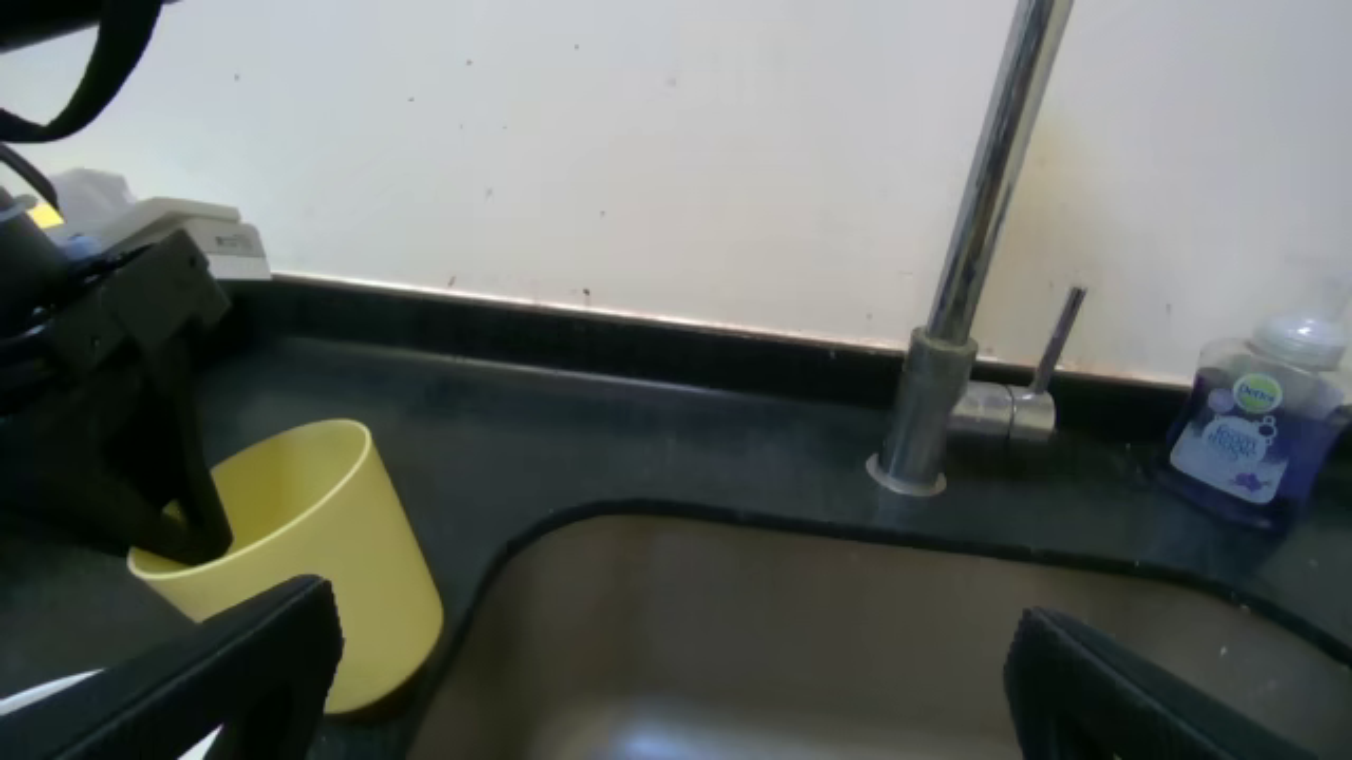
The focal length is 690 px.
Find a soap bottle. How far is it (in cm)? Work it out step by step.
Position in the image: (1260, 423)
Endpoints: (1223, 517), (1309, 306)
Apparent span = sqrt((1309 - 1223)**2 + (517 - 306)**2) = 228 px
Real span ~ 15.0 cm
Distance from the camera = focal length * real span / apparent span = 690 * 15.0 / 228 = 45.4 cm
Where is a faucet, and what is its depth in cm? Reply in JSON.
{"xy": [945, 404], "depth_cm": 41.5}
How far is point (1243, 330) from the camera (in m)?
0.520
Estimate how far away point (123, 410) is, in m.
0.201
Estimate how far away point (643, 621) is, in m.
0.416
